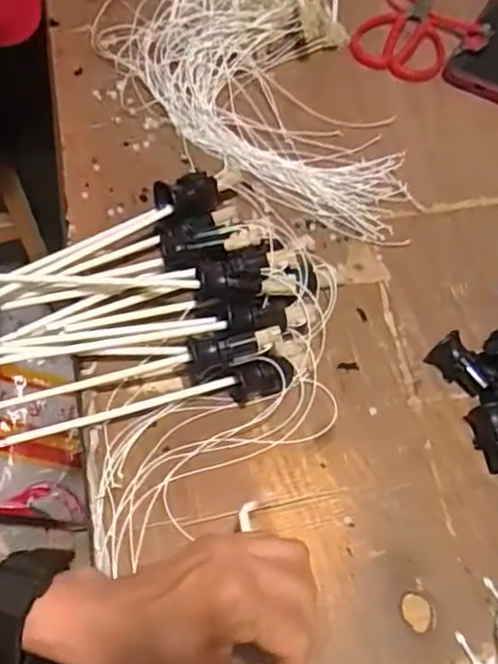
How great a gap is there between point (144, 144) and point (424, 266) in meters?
0.267

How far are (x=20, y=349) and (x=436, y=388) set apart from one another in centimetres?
30.4

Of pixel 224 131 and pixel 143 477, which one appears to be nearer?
pixel 143 477

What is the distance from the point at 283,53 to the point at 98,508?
1.564 feet

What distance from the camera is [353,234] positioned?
0.554 metres

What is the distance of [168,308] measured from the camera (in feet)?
1.594

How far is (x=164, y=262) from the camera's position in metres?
0.488

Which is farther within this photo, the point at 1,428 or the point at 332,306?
the point at 1,428

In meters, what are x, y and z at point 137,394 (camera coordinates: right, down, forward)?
(-0.080, 0.046, 0.459)

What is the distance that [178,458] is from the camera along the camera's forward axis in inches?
17.17

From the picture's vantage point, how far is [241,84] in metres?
0.635

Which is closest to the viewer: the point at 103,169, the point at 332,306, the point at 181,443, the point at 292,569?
the point at 292,569

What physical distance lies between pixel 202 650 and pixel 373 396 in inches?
9.80

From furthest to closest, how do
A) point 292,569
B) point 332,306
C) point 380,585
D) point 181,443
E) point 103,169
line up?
point 103,169
point 332,306
point 181,443
point 380,585
point 292,569

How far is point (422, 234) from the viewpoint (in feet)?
1.832

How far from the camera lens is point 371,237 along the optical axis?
0.554m

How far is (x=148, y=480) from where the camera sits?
1.394 feet

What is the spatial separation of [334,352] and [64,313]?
7.96 inches

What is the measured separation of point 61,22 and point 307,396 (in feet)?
1.539

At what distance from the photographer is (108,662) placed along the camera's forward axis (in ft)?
0.905

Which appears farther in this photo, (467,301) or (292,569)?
(467,301)

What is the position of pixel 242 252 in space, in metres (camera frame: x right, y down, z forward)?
(-0.005, -0.058, 0.495)

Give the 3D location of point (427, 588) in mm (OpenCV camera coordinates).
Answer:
(116, 167, 402)
